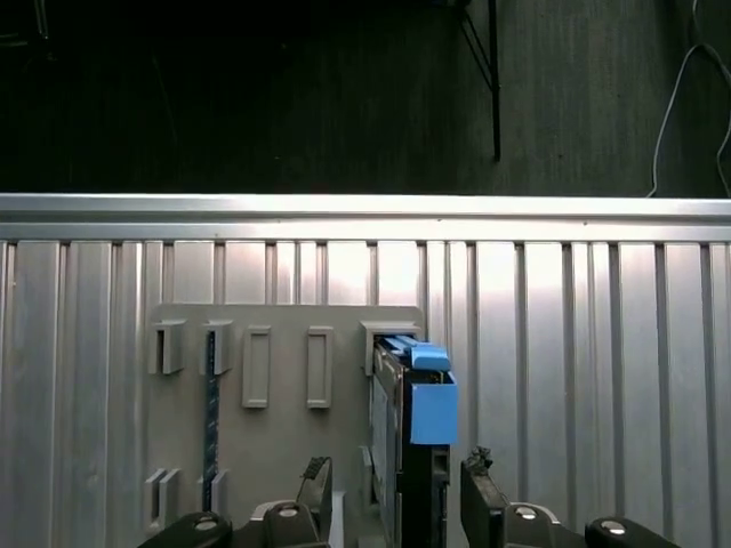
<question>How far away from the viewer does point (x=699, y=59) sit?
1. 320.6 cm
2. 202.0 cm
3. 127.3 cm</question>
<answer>3.</answer>
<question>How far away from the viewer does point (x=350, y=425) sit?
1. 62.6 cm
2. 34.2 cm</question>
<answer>2.</answer>
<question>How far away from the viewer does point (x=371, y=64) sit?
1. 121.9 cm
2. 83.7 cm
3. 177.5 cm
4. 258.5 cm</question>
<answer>1.</answer>
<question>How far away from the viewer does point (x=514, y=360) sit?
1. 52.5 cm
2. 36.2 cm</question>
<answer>2.</answer>
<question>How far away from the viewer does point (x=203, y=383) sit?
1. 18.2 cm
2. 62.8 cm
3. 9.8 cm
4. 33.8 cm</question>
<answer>4.</answer>
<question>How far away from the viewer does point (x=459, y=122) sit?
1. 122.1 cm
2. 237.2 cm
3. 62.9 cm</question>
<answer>1.</answer>
